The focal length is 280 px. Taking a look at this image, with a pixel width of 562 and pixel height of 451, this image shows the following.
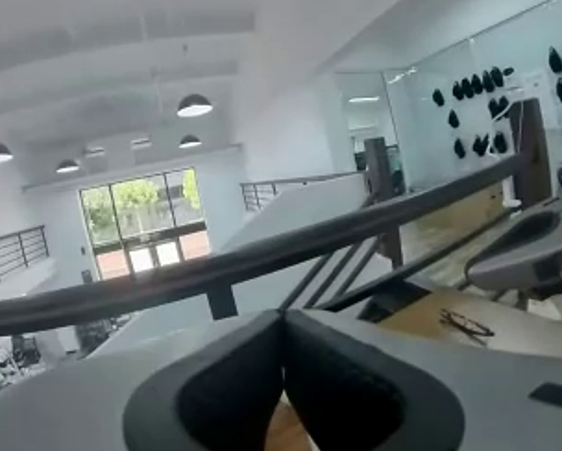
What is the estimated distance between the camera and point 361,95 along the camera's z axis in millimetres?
3707

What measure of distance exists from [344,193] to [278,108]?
2.505 meters

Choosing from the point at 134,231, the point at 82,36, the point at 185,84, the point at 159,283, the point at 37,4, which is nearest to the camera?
the point at 159,283

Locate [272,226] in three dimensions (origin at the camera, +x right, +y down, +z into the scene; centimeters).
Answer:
(-6.6, 1.0, 224.9)

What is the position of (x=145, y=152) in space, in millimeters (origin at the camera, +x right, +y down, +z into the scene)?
(-2912, -1493, 5454)

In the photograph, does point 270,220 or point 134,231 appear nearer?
point 270,220

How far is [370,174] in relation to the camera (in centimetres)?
248.2

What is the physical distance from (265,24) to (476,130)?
3.276m

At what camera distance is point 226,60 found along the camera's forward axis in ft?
15.872

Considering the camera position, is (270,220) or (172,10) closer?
(270,220)

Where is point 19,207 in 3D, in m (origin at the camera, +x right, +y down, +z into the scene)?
(-5.969, -0.162, 5.021)

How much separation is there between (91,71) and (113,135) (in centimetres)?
163.4

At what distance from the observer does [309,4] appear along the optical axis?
92.72 inches

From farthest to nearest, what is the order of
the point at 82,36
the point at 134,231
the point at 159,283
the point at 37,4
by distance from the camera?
the point at 134,231 > the point at 82,36 > the point at 37,4 > the point at 159,283

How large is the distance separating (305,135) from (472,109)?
7.455ft

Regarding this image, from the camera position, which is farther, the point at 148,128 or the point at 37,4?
the point at 148,128

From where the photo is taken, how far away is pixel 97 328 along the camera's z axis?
6.785 m

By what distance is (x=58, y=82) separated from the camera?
12.078 ft

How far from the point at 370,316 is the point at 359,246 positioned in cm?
62.1

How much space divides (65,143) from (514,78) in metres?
7.848

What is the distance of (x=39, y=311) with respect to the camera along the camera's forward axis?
49.8 centimetres

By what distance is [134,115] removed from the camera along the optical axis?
5.209 metres

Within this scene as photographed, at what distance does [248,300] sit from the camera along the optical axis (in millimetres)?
2211
